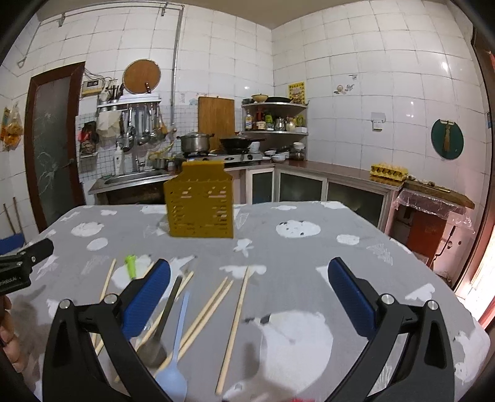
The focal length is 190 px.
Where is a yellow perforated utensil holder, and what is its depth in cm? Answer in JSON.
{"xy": [198, 197], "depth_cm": 39.4}
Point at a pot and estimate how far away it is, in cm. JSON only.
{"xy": [193, 141], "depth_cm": 140.1}
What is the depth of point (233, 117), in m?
1.94
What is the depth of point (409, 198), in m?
0.90
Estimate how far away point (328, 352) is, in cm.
15.3
